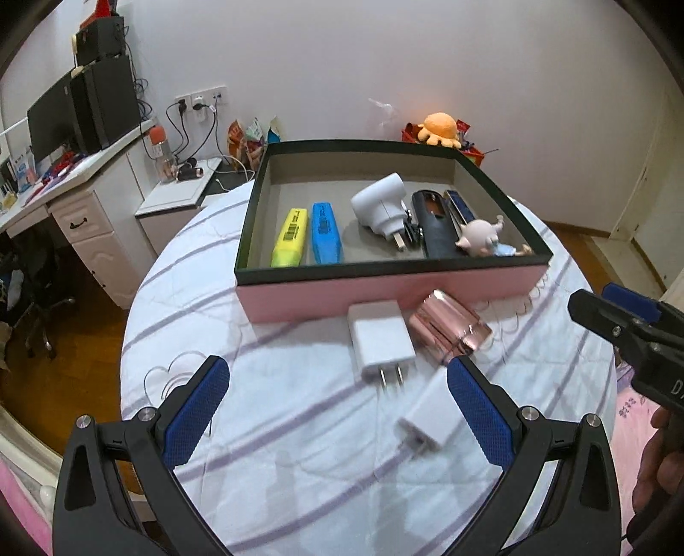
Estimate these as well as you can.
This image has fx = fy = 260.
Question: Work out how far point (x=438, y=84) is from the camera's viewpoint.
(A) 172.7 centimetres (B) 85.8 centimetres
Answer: B

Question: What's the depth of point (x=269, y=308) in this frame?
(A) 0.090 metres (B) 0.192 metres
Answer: B

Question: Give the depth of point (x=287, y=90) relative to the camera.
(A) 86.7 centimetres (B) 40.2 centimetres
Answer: A

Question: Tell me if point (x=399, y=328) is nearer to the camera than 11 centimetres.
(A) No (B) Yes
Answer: A

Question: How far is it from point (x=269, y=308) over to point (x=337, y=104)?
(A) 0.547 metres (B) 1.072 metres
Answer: B

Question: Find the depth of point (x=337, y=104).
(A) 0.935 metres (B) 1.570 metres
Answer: A

